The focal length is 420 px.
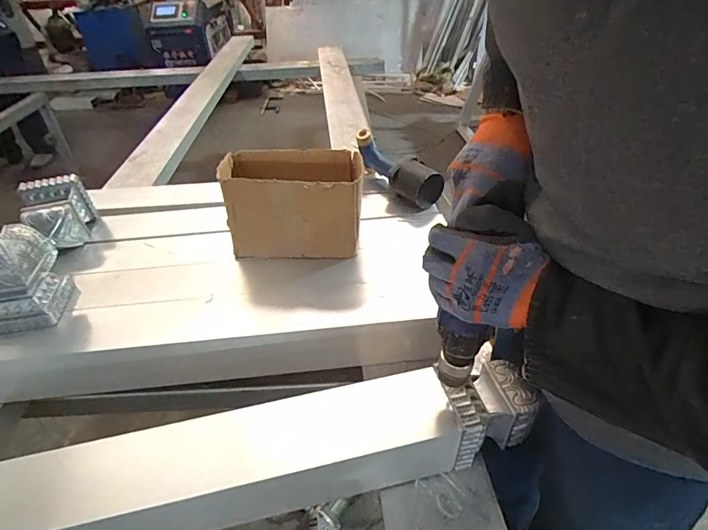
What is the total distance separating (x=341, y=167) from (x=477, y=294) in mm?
481

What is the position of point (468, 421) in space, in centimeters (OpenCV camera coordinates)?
(14.2, 19.3, 52.3)

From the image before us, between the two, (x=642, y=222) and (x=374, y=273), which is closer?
(x=642, y=222)

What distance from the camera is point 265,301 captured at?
740mm

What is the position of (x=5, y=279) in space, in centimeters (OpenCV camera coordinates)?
(-51.8, 2.2, 62.8)

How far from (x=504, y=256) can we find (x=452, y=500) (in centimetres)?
36.2

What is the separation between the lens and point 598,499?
20.08 inches

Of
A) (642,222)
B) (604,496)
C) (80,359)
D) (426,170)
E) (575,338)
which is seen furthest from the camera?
(426,170)

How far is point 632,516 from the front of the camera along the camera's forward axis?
47.8cm

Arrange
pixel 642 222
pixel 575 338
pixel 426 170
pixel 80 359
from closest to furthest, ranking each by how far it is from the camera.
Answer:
pixel 642 222 → pixel 575 338 → pixel 80 359 → pixel 426 170

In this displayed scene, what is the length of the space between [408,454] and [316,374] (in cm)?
23.1

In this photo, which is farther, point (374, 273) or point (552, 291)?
point (374, 273)

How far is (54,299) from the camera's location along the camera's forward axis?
697 millimetres

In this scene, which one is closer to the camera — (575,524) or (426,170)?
(575,524)

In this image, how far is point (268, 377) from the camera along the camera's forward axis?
28.42 inches

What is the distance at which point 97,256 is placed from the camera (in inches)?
33.82

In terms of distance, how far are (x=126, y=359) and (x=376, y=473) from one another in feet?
1.312

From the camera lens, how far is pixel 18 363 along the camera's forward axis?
654mm

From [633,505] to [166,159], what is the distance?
1474mm

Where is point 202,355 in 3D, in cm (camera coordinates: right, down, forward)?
(-23.9, 14.3, 66.6)

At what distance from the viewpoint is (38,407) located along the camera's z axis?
2.479ft

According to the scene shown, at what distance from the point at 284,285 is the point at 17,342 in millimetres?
427

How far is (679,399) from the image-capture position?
29.1 cm
